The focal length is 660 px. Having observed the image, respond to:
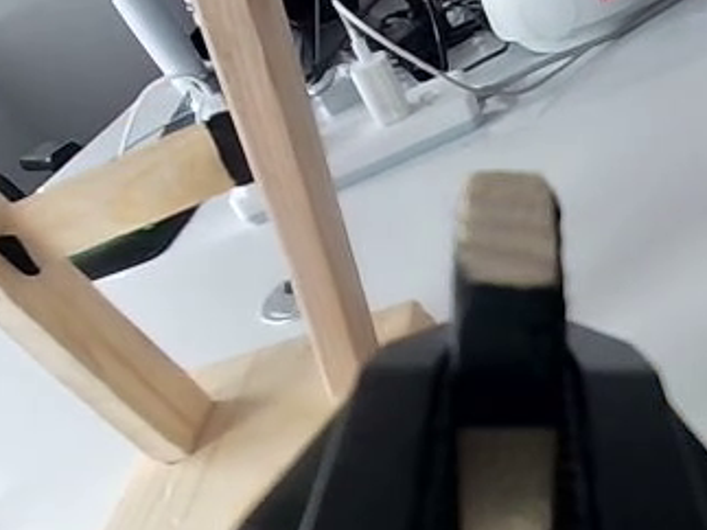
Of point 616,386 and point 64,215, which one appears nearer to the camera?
point 616,386

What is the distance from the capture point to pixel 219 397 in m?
0.337

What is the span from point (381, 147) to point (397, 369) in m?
0.490

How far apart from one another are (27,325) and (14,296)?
1.2 cm

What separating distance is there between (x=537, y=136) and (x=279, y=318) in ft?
0.733

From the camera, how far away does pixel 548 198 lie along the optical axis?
3.29 inches

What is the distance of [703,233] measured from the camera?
0.973 feet

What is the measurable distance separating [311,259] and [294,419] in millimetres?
81

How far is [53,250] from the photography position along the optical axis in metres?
0.287

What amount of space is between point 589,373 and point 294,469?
0.118 ft

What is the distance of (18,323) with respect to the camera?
29.0 centimetres

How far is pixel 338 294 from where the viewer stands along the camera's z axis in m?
0.259

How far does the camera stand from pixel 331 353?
27.1cm

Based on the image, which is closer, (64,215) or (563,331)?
(563,331)

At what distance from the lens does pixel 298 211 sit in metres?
0.246

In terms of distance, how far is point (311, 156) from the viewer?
242 mm

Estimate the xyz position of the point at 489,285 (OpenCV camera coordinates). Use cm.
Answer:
(1.6, 0.2, 7.6)

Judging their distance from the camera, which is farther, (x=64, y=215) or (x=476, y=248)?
(x=64, y=215)

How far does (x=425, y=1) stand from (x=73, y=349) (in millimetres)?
624

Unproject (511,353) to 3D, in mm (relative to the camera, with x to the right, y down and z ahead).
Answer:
(18, 10, 76)

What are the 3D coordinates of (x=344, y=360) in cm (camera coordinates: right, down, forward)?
(-0.3, 3.8, 27.0)
